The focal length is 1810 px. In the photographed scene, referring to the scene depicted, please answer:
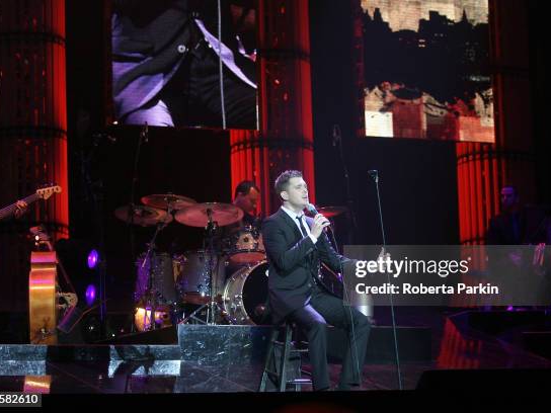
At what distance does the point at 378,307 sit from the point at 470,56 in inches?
132

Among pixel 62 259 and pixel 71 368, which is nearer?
pixel 71 368

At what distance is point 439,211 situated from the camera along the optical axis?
23.5 meters

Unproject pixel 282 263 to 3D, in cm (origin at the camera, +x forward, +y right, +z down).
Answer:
(1146, 4, 36)

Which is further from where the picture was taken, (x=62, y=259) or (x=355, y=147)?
(x=355, y=147)

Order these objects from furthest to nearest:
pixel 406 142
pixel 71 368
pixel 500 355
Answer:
pixel 406 142, pixel 500 355, pixel 71 368

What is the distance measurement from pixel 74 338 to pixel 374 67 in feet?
21.2

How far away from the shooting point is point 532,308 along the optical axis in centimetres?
1956

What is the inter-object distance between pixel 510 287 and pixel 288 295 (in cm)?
891

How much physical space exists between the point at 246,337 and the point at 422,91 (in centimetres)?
779

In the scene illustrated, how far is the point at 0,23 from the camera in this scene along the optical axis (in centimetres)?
1868

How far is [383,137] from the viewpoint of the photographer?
70.1ft

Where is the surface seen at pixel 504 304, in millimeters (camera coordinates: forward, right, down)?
(20452, 2591, 1104)

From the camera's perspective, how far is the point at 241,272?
55.1 feet

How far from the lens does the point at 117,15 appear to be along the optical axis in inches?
768

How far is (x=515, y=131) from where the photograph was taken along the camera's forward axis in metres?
22.2

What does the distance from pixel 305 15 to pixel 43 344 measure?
7672 mm

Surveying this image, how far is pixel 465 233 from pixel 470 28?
2.51 metres

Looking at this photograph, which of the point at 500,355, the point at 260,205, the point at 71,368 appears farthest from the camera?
the point at 260,205

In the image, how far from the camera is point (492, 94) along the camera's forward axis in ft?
73.1

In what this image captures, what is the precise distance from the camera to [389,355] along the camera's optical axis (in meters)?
15.3

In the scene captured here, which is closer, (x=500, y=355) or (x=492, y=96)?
(x=500, y=355)

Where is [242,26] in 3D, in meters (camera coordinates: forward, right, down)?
(20.39, -0.37, -2.02)
